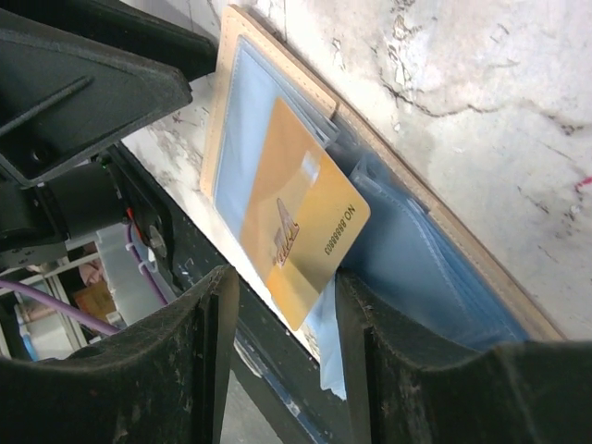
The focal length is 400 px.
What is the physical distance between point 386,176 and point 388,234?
1.7 cm

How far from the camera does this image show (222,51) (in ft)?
0.51

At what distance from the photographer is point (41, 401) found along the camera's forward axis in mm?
44

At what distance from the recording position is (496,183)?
9.6cm

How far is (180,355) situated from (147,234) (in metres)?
0.31

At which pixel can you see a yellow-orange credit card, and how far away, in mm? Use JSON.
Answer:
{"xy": [298, 222], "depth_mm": 145}

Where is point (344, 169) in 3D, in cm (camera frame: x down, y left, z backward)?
(-1.6, -1.5, -12.6)

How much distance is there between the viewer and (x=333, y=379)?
176 mm

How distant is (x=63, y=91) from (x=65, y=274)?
2.79 m

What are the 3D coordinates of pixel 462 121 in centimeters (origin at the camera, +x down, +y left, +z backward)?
(-2.4, -4.0, -9.7)

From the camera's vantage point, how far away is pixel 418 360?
0.07 metres

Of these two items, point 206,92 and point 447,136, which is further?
point 206,92

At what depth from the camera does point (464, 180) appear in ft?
0.34

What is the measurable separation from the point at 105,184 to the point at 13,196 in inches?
2.80

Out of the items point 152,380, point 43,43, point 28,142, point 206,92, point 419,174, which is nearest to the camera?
point 152,380

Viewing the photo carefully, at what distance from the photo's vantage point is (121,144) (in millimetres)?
366

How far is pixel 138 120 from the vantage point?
0.511 feet
